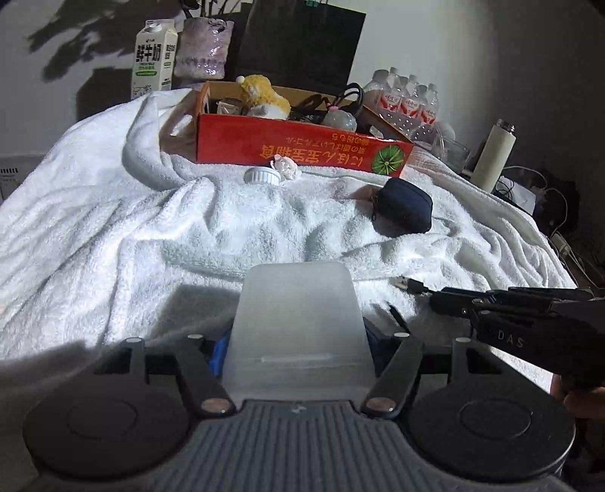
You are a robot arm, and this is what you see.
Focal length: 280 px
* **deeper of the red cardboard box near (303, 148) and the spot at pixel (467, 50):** The spot at pixel (467, 50)
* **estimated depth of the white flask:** 507 mm
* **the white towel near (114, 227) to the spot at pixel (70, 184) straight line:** 149 mm
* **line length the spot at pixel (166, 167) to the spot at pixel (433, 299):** 311 mm
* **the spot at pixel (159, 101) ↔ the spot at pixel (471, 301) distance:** 478 mm
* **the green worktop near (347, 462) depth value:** Not in view
